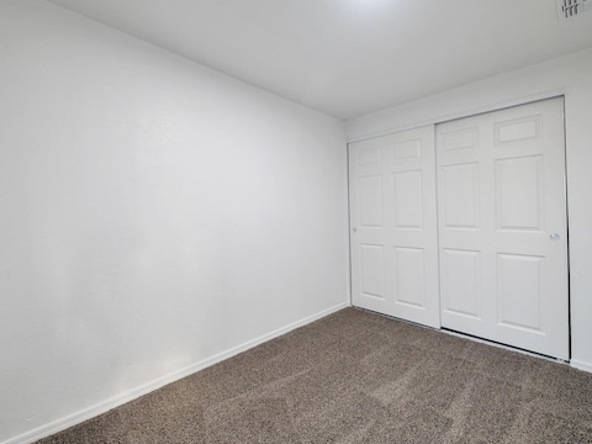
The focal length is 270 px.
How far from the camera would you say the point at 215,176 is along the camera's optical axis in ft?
7.15

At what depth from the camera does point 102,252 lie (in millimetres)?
1563

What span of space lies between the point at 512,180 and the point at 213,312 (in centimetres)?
280

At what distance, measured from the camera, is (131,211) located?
1691 millimetres

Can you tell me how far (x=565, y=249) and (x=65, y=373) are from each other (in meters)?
3.61

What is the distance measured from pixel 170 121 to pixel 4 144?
962 mm

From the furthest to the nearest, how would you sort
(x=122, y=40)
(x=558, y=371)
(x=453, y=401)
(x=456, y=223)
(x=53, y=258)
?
(x=456, y=223) > (x=558, y=371) > (x=453, y=401) > (x=122, y=40) > (x=53, y=258)

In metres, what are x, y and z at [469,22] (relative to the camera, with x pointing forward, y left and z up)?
(1.87, -1.06, 1.27)

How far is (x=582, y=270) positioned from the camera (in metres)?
2.43

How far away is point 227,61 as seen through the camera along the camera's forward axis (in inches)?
80.6

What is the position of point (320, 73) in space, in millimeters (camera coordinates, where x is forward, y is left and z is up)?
(2354, -176, 1280)

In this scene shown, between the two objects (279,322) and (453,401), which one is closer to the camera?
(453,401)

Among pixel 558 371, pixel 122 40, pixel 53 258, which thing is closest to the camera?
pixel 53 258

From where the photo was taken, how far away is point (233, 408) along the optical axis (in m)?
1.73

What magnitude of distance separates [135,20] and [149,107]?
52cm

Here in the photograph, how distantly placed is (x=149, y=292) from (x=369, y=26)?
228 centimetres

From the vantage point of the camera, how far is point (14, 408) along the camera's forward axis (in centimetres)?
126

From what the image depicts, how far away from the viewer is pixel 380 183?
3.41m

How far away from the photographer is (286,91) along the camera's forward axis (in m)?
2.68

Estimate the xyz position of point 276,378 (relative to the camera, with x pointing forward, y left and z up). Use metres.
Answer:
(2.09, 0.17, -1.15)

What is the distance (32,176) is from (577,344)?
12.7ft

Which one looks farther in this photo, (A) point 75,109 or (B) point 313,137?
(B) point 313,137

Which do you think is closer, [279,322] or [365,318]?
[279,322]
